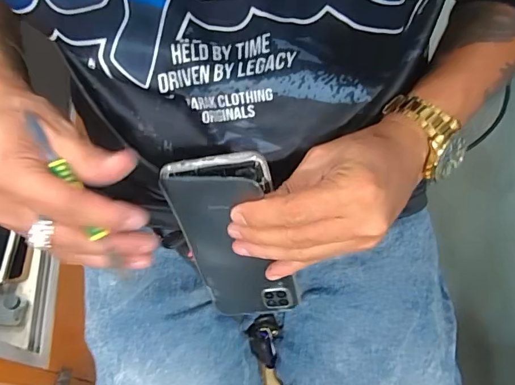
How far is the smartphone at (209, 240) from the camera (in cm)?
32.6
